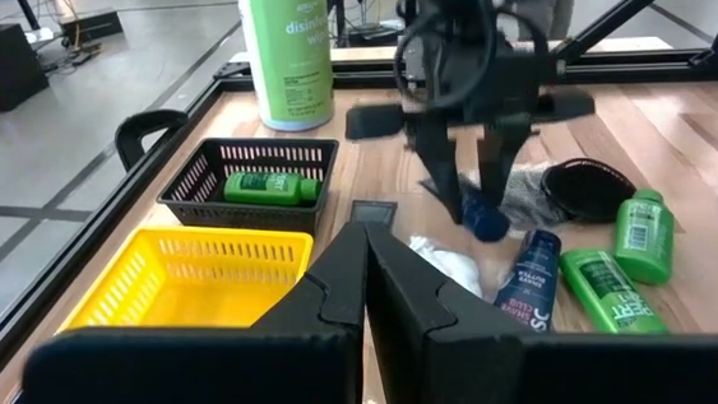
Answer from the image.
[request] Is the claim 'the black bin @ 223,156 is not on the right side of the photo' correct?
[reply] yes
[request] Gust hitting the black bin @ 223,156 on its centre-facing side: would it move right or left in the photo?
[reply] left
